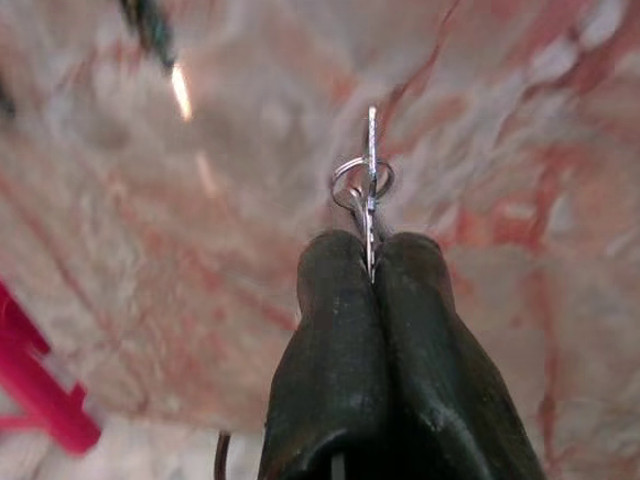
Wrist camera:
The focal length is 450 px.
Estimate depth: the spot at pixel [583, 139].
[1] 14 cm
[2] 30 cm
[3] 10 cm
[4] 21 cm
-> 2
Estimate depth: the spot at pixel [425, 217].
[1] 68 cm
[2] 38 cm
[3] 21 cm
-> 2
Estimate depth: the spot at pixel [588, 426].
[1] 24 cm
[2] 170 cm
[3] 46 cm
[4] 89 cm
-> 3
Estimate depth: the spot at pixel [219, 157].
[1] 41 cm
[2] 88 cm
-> 1
